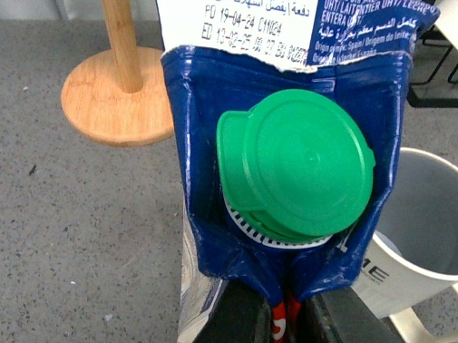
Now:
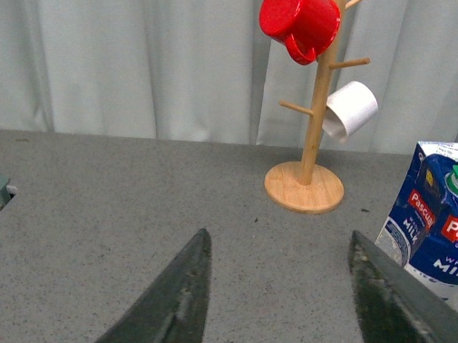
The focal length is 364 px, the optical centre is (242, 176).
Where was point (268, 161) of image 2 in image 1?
[83, 50]
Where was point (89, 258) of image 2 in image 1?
out of view
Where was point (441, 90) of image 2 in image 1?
out of view
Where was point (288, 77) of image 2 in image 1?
out of view
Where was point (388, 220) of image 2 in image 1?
hidden
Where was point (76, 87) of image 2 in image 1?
out of view
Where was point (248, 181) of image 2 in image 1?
[37, 92]
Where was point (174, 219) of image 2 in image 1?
out of view
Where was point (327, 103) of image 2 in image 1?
out of view
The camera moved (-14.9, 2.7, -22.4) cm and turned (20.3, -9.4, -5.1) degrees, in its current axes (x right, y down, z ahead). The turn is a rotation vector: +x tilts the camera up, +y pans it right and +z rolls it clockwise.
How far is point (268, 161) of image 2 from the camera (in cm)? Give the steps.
In image 1: (83, 50)
Lens distortion: small
With the camera's turn undone = (83, 50) rotated by (-20.3, 9.4, 5.1) degrees = (162, 177)
Parallax in x = 162 - 268 = -106 px
Pixels from centre = 162 - 242 = -80 px
Depth = (focal length * move right - pixels from centre * move ahead) / parallax = (364 * (-14.9) - (-80) * (-22.4)) / (-106) = (-5423.6 - 1792) / (-106) = -7215.6 / (-106) = 68.1 cm
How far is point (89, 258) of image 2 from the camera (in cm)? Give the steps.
In image 1: out of view, so can't triangulate
Depth by eye ≈ 45.5 cm
